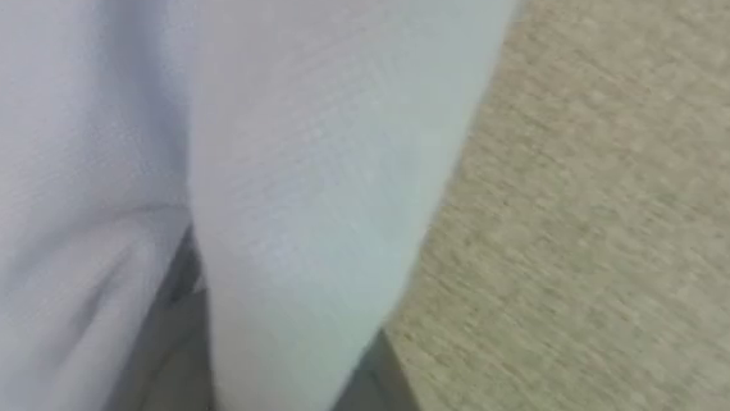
Input: What distance separates point (537, 256) from the camera? Reply in plain English.
Output: The camera sees point (537, 256) at a depth of 12.6 centimeters.
Input: How far apart, point to point, are point (468, 261) and point (589, 22)? Reply in plain English.
Output: The distance separating point (468, 261) and point (589, 22) is roughly 4.9 centimeters.
Input: Length of the straight line joining point (701, 310) and point (521, 329)? Reply in plain English.
Output: Point (521, 329) lies at a distance from point (701, 310) of about 3.1 centimeters.
Input: In the actual world, point (575, 118) is how far from point (496, 246)? Reply in plain English.
Output: The vector from point (575, 118) to point (496, 246) has a length of 2.7 centimeters.
Input: So how far away from us is point (496, 246) in this picture? Reply in plain English.
Output: The camera sees point (496, 246) at a depth of 12.6 centimeters.
Input: I'd like the distance from the camera to point (589, 22). Reply in plain English.
Output: The estimated depth of point (589, 22) from the camera is 12.2 centimeters.
Input: camera to point (575, 118) distance pls
Reply in plain English.
Output: The camera is separated from point (575, 118) by 12.3 centimeters.
